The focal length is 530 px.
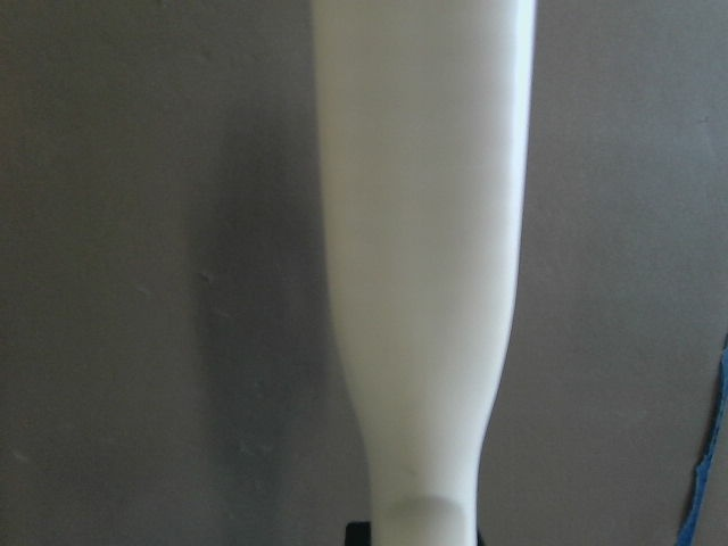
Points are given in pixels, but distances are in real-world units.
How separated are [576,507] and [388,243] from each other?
0.895ft

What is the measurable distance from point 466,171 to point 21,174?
228 millimetres

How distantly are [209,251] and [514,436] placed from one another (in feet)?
0.633

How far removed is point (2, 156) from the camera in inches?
9.50

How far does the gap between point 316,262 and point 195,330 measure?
0.070m

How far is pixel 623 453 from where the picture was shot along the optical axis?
303mm

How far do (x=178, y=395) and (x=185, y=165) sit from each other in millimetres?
117

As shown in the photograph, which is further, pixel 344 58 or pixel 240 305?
pixel 240 305

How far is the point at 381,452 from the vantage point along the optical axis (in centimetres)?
11.5

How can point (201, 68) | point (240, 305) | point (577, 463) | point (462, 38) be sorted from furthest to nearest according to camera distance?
point (577, 463)
point (240, 305)
point (201, 68)
point (462, 38)

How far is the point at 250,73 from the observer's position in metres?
0.245

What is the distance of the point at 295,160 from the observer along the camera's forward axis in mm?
255

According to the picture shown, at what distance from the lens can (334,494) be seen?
0.951ft

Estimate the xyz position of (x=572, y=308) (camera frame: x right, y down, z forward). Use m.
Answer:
(0.112, 0.020, 0.283)

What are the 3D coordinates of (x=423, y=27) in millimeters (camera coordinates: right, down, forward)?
(11, -46, 100)

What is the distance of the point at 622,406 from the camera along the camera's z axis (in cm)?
29.7

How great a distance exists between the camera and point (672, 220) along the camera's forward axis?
0.916 ft

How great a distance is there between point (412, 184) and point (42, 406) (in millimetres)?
250

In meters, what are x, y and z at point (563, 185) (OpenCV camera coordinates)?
(0.102, -0.044, 0.270)

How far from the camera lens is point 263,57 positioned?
244 millimetres

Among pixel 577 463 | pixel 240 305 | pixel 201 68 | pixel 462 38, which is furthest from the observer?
pixel 577 463

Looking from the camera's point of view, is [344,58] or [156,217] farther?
[156,217]
